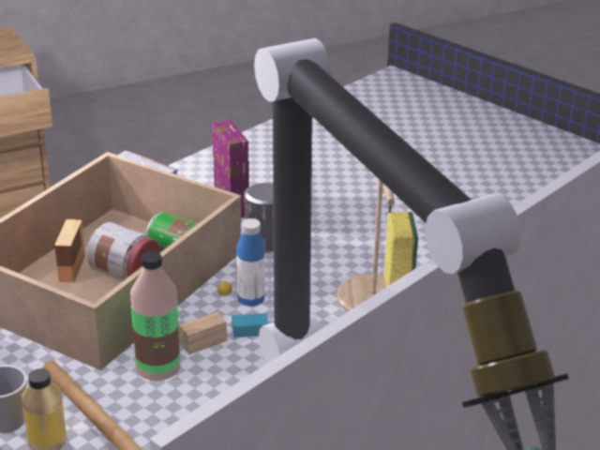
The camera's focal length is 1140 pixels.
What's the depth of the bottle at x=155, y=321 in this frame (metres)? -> About 1.70 m.
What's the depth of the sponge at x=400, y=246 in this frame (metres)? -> About 1.63 m.
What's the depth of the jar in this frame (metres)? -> About 1.93 m.
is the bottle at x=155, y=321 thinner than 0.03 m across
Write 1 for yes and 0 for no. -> 0
